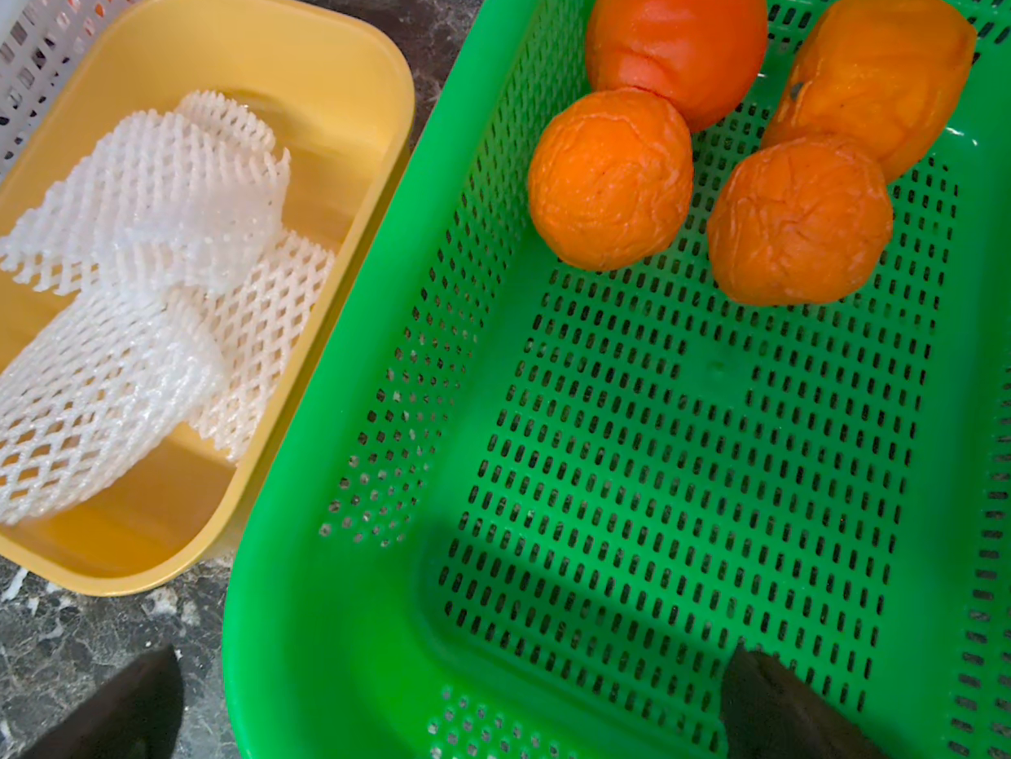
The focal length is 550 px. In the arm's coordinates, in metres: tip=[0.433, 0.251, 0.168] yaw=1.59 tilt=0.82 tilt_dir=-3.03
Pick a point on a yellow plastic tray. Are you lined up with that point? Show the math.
Yellow plastic tray: pixel (321, 74)
Spot straight below the gripper: (482, 624)
Gap right in the image: about -0.075 m
Gap up in the image: about 0.230 m
Image right, in the arm's axes = (cos(yaw), sin(yaw)) = (cos(1.59), sin(1.59)) = (-0.019, 1.000)
Image up, in the arm's axes = (-sin(yaw), cos(yaw)) = (-1.000, -0.019)
Move = gap right * image right + gap up * image up = -0.075 * (-0.019, 1.000) + 0.230 * (-1.000, -0.019) = (-0.229, -0.079) m
Target = tip + move = (0.433, 0.251) + (-0.229, -0.079) = (0.204, 0.172) m
Distance to move = sqrt((-0.229)^2 + (-0.079)^2) = 0.242 m
Lined up (within 0.02 m)? 0.242 >= 0.02, so no
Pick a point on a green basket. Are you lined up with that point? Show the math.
Green basket: pixel (598, 478)
Spot straight below the gripper: (482, 624)
Gap right in the image: about 0.051 m
Gap up in the image: about 0.055 m
Image right, in the arm's axes = (cos(yaw), sin(yaw)) = (cos(1.59), sin(1.59)) = (-0.019, 1.000)
Image up, in the arm's axes = (-sin(yaw), cos(yaw)) = (-1.000, -0.019)
Move = gap right * image right + gap up * image up = 0.051 * (-0.019, 1.000) + 0.055 * (-1.000, -0.019) = (-0.056, 0.050) m
Target = tip + move = (0.433, 0.251) + (-0.056, 0.050) = (0.377, 0.301) m
Distance to move = sqrt((-0.056)^2 + 0.050^2) = 0.075 m
Lined up (within 0.02 m)? 0.075 >= 0.02, so no
